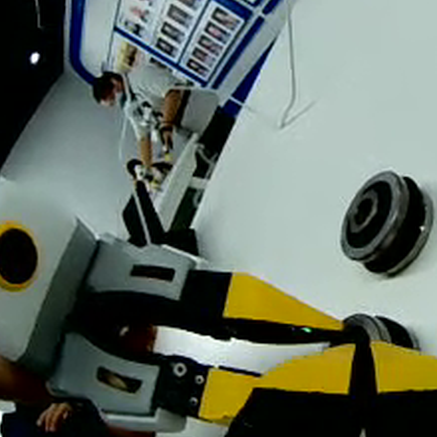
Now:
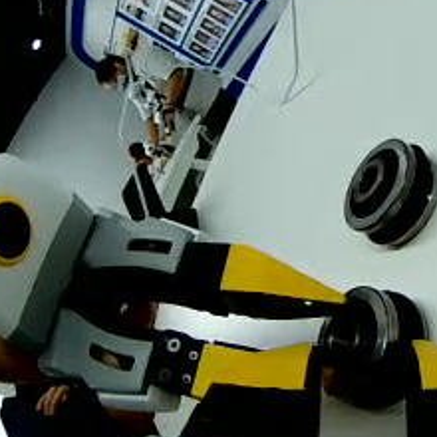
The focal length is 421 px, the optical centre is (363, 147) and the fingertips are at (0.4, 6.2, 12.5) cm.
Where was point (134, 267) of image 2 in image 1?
[137, 292]
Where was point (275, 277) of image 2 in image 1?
[275, 304]
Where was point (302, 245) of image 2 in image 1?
[300, 272]
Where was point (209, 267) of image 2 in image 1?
[212, 294]
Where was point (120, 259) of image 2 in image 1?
[123, 284]
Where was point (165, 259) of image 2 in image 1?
[169, 285]
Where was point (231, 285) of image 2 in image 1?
[233, 312]
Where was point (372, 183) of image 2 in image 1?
[367, 215]
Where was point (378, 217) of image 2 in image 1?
[373, 247]
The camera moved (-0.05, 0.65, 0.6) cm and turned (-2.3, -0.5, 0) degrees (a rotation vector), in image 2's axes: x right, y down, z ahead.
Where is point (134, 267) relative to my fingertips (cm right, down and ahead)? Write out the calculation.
Match in image 1: (137, 292)
Lens distortion: too large to triangulate
Depth by eye: about 14.9 cm
Right of the camera: about -9.4 cm
Down from the camera: about 4.9 cm
From the fingertips = (right, down, depth) - fingertips = (-9.4, 4.9, 14.9) - (0.4, 6.2, 12.5) = (-9.8, -1.3, 2.4) cm
Between the fingers? no
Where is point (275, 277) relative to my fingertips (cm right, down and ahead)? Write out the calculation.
Match in image 1: (275, 304)
Lens distortion: too large to triangulate
Depth by eye: about 14.1 cm
Right of the camera: about -3.1 cm
Down from the camera: about 4.6 cm
From the fingertips = (right, down, depth) - fingertips = (-3.1, 4.6, 14.1) - (0.4, 6.2, 12.5) = (-3.5, -1.6, 1.6) cm
Between the fingers? no
